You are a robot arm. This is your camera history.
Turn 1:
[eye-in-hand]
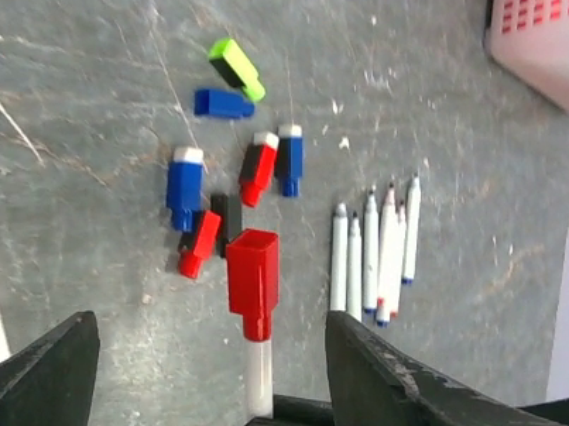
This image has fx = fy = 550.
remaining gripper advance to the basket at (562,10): 0.33 m
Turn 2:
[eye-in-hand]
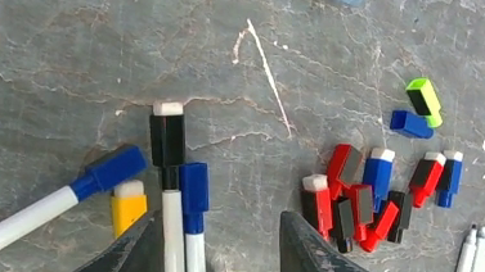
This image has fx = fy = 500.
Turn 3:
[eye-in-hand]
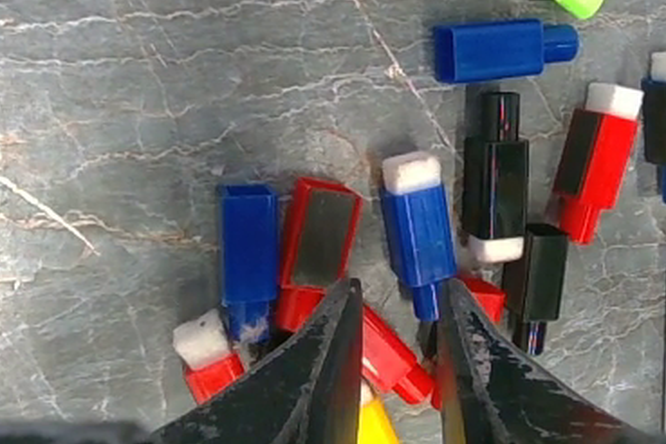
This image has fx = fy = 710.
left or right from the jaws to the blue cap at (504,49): right
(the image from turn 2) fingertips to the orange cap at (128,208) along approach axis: 0.04 m
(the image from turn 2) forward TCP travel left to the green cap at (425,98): 0.16 m
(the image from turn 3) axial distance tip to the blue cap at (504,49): 0.05 m
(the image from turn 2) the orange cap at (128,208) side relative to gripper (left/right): left
